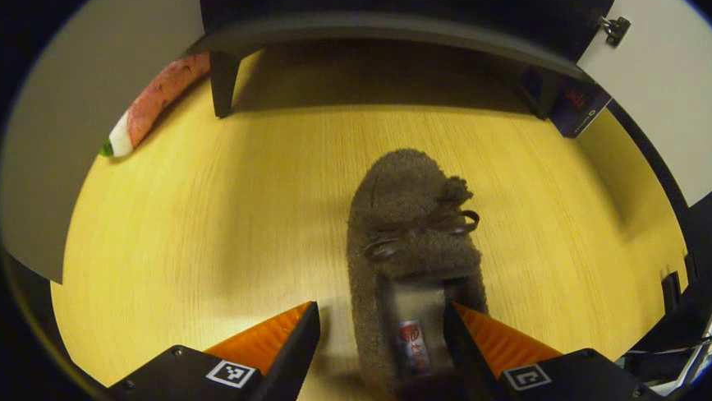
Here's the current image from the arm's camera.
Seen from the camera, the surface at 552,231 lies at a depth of 18.8 cm.
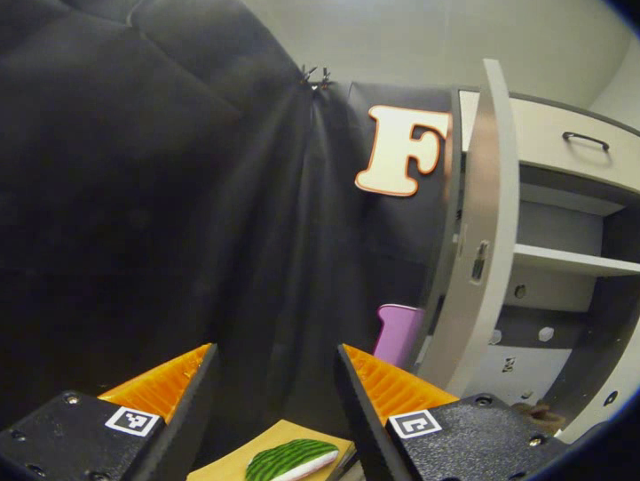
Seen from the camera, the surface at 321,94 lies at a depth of 96.9 cm.
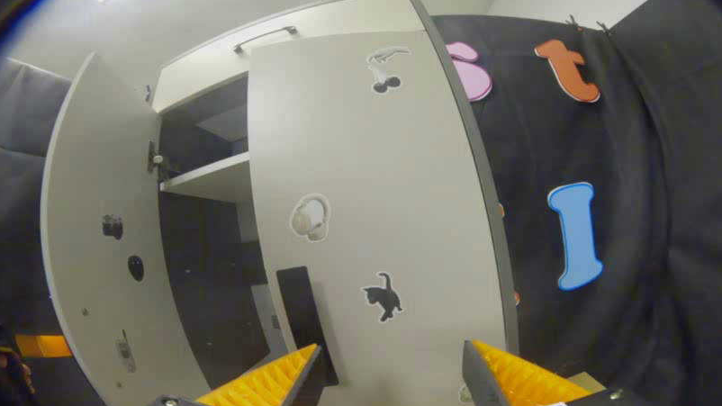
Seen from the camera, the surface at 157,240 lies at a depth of 39.7 cm.
